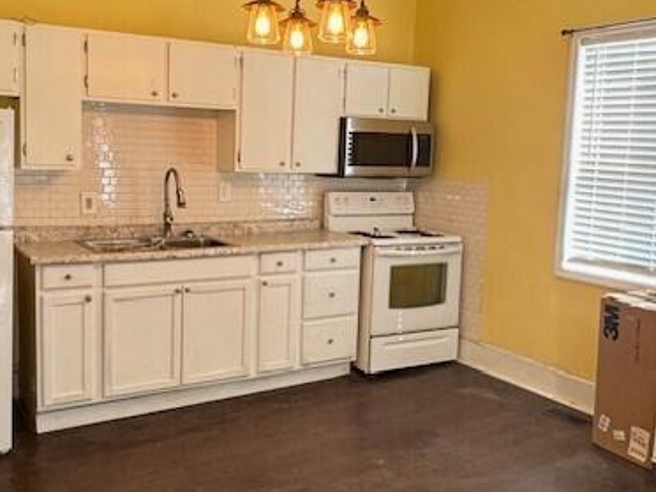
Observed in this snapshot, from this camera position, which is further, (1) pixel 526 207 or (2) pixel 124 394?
(1) pixel 526 207

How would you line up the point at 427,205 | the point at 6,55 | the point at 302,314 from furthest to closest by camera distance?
1. the point at 427,205
2. the point at 302,314
3. the point at 6,55

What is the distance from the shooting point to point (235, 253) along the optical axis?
160 inches

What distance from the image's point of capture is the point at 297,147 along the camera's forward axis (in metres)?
4.55

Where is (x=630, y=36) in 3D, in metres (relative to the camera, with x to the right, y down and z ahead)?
(1.65, -1.14, 3.82)

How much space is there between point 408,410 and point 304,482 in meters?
1.10

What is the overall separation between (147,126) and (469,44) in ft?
7.46

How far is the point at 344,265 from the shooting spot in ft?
14.9

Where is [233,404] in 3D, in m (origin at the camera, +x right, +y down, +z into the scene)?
(-0.55, 0.93, 4.17)

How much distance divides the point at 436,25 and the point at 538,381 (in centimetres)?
263

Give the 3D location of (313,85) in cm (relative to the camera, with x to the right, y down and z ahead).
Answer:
(-10, -104, 457)

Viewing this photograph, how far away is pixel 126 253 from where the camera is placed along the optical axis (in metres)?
3.75

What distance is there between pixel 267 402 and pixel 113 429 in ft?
2.93

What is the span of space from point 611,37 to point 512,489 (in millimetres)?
2493

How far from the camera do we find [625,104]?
3.92 meters

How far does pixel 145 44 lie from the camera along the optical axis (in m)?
3.94

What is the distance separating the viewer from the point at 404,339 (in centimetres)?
477

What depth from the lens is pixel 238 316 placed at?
13.6 feet

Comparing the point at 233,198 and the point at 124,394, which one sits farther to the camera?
the point at 233,198

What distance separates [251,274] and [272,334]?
41 centimetres

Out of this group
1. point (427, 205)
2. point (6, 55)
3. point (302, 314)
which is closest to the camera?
point (6, 55)

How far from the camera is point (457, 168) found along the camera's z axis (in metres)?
5.05

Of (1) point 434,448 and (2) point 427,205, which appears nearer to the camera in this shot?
(1) point 434,448
